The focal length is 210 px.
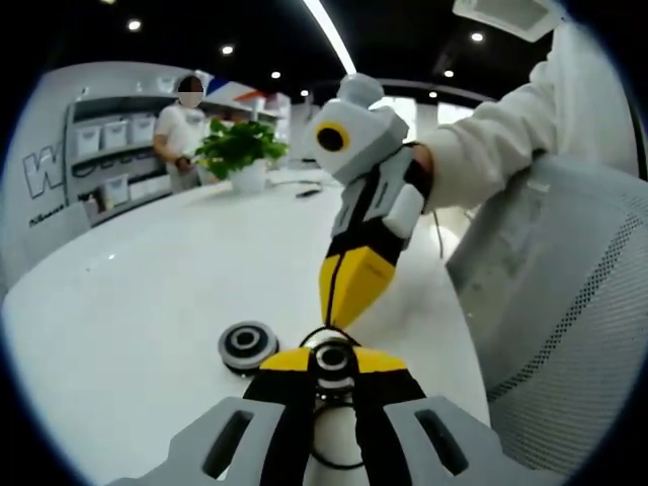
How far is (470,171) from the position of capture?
0.554ft

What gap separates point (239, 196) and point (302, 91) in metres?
4.655

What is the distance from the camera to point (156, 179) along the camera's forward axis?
1.759 meters

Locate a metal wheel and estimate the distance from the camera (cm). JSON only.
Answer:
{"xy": [333, 354], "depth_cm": 11.7}

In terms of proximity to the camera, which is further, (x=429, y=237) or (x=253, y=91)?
(x=253, y=91)

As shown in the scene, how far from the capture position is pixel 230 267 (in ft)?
0.835

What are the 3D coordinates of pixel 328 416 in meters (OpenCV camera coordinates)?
(0.000, 0.098, 0.097)

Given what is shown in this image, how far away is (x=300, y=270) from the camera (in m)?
0.250

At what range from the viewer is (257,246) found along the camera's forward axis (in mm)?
313

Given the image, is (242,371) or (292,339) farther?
(292,339)

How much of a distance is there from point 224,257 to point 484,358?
13.83 inches

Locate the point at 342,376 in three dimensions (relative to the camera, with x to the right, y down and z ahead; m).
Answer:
(0.008, 0.073, 0.106)

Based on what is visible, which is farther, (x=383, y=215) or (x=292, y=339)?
(x=292, y=339)

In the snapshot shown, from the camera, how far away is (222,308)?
18.4 centimetres

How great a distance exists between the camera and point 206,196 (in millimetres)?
744

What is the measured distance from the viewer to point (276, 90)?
11.716ft

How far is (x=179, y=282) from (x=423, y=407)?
0.270 metres

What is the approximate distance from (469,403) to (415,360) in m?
0.055
